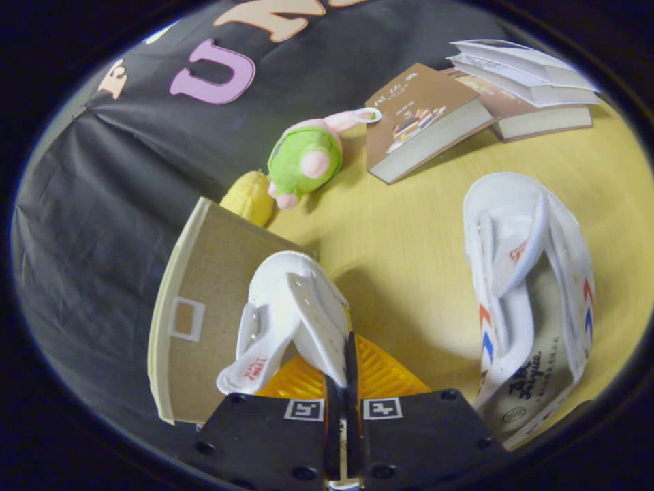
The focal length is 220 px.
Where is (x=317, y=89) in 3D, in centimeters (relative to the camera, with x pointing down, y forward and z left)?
(-54.9, 52.5, 4.0)

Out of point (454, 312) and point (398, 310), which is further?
point (398, 310)

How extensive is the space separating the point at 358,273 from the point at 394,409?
187 millimetres

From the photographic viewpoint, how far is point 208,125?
2.071 ft

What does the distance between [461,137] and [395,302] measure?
0.206m

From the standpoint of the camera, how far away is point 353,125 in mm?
309

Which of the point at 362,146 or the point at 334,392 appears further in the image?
the point at 362,146

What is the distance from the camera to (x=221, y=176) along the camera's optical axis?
2.766 feet

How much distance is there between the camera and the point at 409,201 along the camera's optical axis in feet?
0.781

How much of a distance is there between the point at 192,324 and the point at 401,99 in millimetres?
407

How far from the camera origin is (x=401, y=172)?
0.795ft

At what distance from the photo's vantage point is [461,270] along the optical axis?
166 millimetres

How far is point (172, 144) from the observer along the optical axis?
669 mm

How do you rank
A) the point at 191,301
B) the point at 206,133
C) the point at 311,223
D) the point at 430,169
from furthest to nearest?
1. the point at 206,133
2. the point at 311,223
3. the point at 430,169
4. the point at 191,301

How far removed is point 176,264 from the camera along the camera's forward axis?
16.5 cm

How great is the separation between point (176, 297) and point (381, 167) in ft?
0.855

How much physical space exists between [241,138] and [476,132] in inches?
30.76

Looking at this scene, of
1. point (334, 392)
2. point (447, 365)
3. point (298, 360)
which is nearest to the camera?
point (334, 392)

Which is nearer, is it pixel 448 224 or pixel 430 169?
pixel 448 224

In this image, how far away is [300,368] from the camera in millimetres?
99

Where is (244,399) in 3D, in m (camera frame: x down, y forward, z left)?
(0.067, 0.062, 0.034)

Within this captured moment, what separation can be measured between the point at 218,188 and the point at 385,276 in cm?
91.9

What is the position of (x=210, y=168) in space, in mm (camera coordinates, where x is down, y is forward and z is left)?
(-370, 799, 495)
